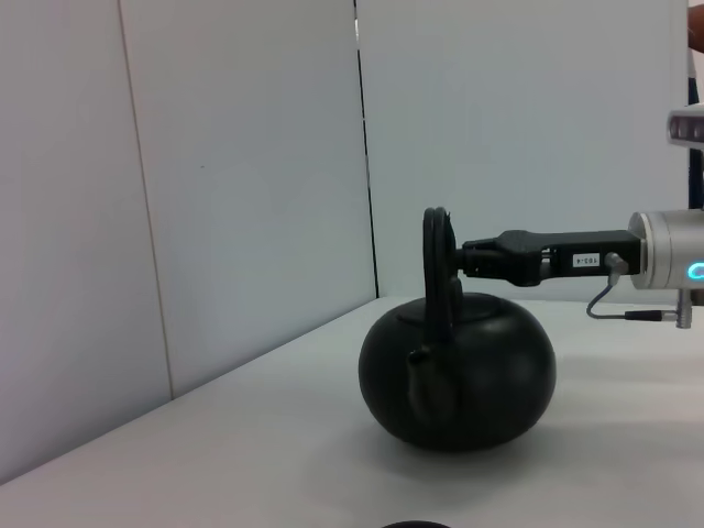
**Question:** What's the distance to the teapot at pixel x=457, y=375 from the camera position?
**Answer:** Estimated at 0.403 m.

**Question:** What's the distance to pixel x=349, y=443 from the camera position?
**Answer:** Estimated at 0.493 m.

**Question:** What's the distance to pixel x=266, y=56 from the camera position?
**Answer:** Estimated at 0.744 m.

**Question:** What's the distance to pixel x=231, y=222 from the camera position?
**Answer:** Estimated at 0.699 m.

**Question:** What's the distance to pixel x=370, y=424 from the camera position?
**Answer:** Estimated at 0.523 m.

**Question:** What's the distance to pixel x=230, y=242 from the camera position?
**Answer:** Estimated at 0.700 m.

